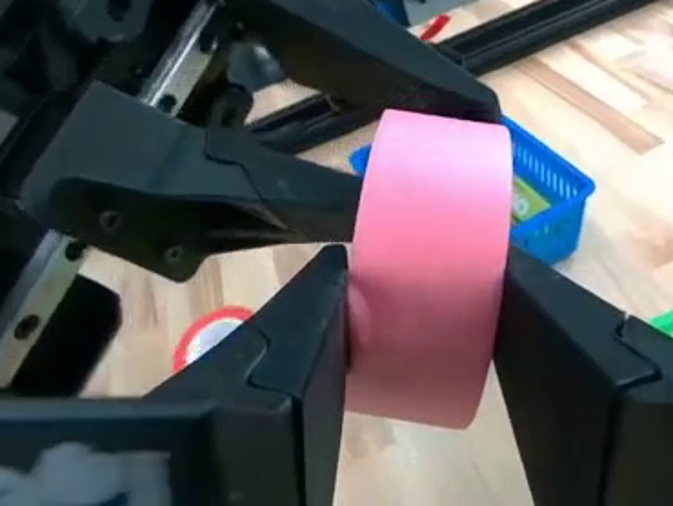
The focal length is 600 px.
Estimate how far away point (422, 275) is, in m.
0.091
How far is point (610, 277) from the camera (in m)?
0.360
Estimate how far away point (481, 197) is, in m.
0.095
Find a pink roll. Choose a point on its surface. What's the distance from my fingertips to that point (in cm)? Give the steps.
Where the fingertips would meet: at (429, 277), depth ≈ 10.9 cm
Pink roll: at (430, 257), depth ≈ 9.2 cm
Forward = object depth - fingertip depth = 9.2 - 10.9 = -1.7 cm
Right of the fingertips ≈ -0.2 cm
Down from the fingertips ≈ -0.6 cm
Distance = sqrt(forward^2 + right^2 + down^2) = sqrt((-1.7)^2 + (-0.2)^2 + (-0.6)^2) = 1.8 cm
